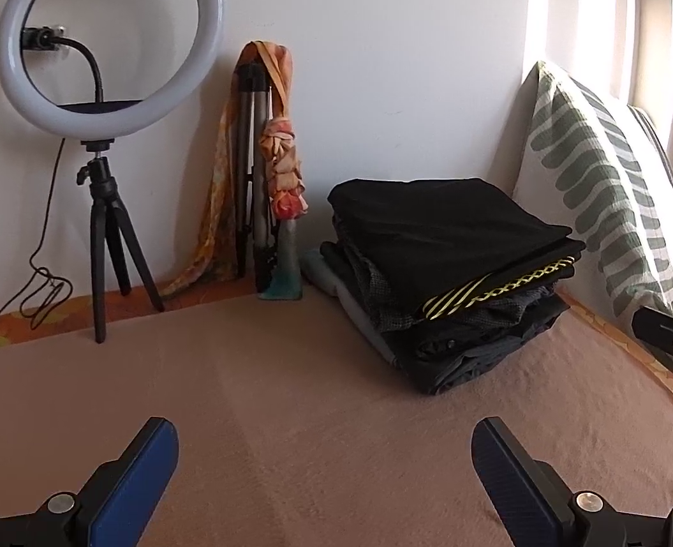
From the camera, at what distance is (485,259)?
0.358m

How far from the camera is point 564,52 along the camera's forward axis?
63.0 cm

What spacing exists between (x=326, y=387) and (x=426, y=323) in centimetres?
10.9

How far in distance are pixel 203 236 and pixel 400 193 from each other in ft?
0.839

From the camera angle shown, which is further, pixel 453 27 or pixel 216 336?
pixel 453 27

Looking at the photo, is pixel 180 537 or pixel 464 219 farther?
pixel 464 219

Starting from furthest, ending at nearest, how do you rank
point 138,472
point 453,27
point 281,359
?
point 453,27
point 281,359
point 138,472

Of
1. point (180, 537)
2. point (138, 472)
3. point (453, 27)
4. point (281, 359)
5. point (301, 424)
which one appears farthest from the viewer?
point (453, 27)

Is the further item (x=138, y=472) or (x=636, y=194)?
(x=636, y=194)

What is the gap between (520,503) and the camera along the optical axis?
7.5 cm

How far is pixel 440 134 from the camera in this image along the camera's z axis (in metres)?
0.601

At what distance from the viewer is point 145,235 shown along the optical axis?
0.471 meters

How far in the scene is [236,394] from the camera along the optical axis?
0.335 meters

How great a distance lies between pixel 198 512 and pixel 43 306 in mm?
382

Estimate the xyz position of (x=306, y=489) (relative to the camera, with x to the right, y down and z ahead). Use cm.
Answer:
(-2.1, 15.6, 25.5)

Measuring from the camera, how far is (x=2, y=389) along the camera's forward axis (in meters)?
0.285

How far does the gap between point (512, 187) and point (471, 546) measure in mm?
682

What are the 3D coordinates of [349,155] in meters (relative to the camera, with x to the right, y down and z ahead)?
(0.019, -0.171, 0.552)

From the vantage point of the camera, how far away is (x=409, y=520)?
0.235m

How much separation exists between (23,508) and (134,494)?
25.3cm

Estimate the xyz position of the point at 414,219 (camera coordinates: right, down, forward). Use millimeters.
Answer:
(87, -60, 429)

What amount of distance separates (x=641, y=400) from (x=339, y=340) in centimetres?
38.0

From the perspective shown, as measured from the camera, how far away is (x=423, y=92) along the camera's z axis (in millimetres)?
554
